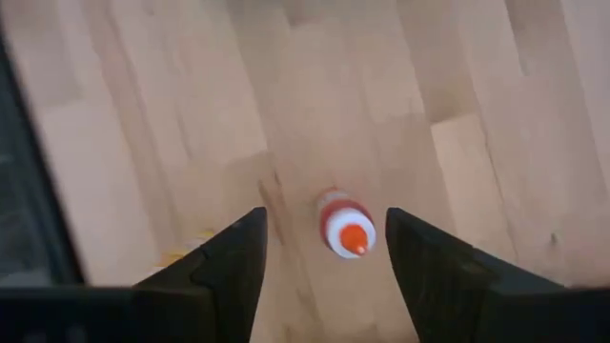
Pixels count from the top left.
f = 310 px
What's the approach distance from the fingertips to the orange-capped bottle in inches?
About 2.4 inches along the axis.
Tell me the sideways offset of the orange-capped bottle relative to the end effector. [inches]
Roughly 0.5 inches right for the orange-capped bottle.
